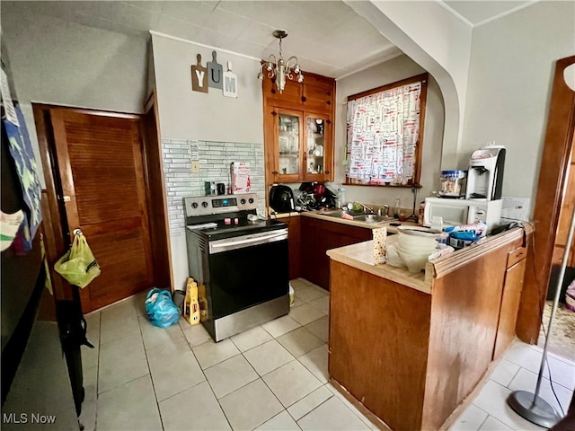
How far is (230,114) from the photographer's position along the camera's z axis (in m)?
2.51

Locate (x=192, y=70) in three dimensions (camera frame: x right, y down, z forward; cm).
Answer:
(-83, -128, 225)

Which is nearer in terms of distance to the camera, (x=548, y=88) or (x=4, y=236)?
(x=4, y=236)

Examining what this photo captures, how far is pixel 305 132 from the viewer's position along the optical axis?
3145 mm

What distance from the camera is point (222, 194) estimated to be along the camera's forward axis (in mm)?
2514

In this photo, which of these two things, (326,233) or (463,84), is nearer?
(463,84)

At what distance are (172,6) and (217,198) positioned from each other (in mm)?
1466

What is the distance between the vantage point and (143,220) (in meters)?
2.77

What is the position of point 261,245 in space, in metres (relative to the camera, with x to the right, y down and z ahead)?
(-0.22, 0.25, 2.16)

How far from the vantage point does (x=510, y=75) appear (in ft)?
6.18

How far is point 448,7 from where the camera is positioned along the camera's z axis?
1.82 meters

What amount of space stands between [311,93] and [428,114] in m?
1.35

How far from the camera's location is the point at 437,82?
2.15 m

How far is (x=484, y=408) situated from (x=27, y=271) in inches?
85.8

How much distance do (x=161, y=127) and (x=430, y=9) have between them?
7.21ft

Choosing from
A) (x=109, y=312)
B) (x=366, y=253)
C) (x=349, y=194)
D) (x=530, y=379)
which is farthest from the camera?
(x=349, y=194)

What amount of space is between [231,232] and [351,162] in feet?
6.09

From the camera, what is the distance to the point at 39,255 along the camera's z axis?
2.62 ft

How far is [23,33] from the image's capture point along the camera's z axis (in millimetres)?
1877

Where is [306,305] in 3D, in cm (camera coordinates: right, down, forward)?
(20, 92, 260)

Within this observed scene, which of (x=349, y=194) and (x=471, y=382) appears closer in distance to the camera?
(x=471, y=382)

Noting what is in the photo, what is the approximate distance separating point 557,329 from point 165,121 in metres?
3.79

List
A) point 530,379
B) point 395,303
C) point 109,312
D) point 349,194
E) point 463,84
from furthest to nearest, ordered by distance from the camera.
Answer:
1. point 349,194
2. point 109,312
3. point 463,84
4. point 530,379
5. point 395,303
